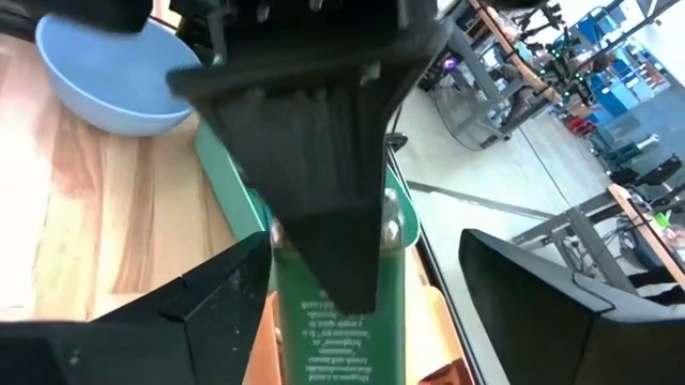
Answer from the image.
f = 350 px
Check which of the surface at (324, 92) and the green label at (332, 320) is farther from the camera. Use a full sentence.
When the surface at (324, 92) and the green label at (332, 320) are compared by camera distance, the farther is the green label at (332, 320).

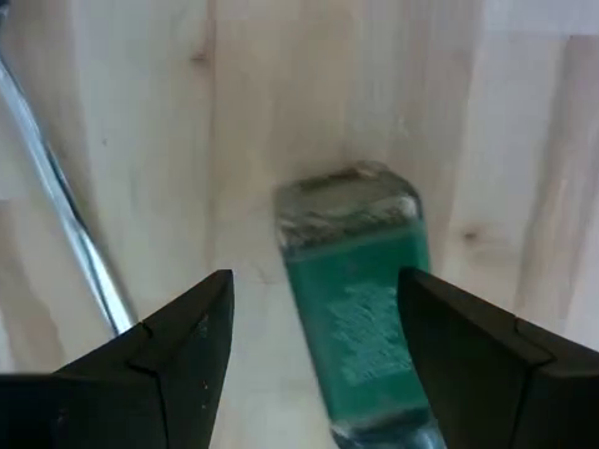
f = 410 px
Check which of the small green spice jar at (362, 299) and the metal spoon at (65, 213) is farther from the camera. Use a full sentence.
When the small green spice jar at (362, 299) and the metal spoon at (65, 213) are compared by camera distance, the farther is the metal spoon.

